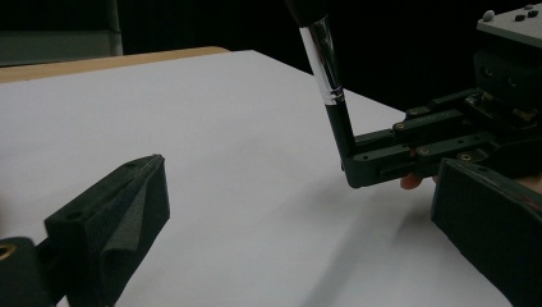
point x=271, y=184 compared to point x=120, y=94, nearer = point x=271, y=184
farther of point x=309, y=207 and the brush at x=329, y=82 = point x=309, y=207
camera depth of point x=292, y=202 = 23.3 cm
